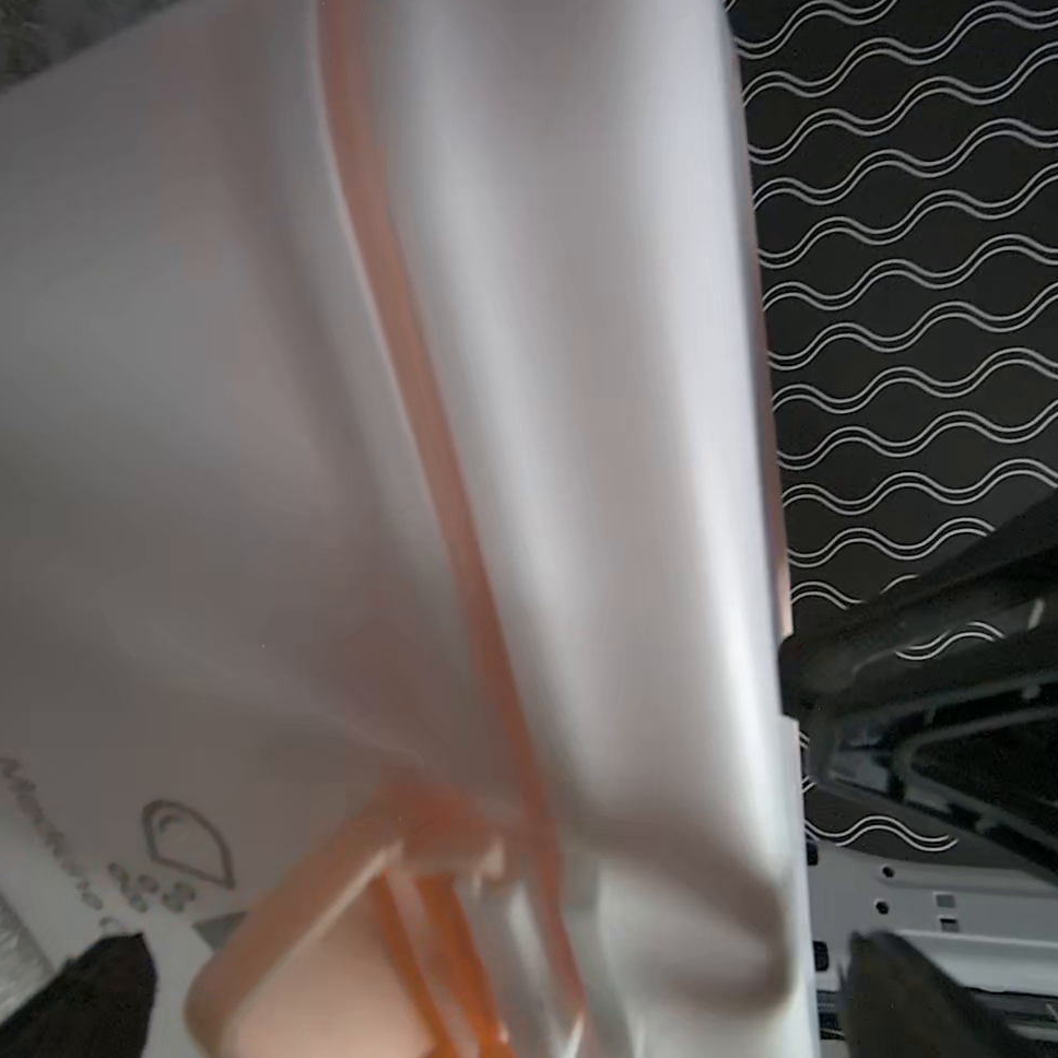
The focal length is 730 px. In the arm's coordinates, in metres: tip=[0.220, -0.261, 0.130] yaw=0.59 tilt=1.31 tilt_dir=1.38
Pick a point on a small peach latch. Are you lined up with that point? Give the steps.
Small peach latch: pixel (348, 1034)
Where the gripper would land if lowered vertically: (435, 973)
Error right in the image ≈ -0.010 m
Error up in the image ≈ -0.006 m
Image right, in the arm's axes = (cos(yaw), sin(yaw)) = (cos(0.59), sin(0.59)) = (0.831, 0.556)
Image up, in the arm's axes = (-sin(yaw), cos(yaw)) = (-0.556, 0.831)
Move = error right × image right + error up × image up = -0.010 × (0.831, 0.556) + (-0.006) × (-0.556, 0.831) = (-0.005, -0.011) m
New position = tip + move = (0.220, -0.261) + (-0.005, -0.011) = (0.215, -0.272) m
Distance to move = √((-0.005)² + (-0.011)²) = 0.012 m
Lined up (within 0.02 m)? 0.012 < 0.02, so yes
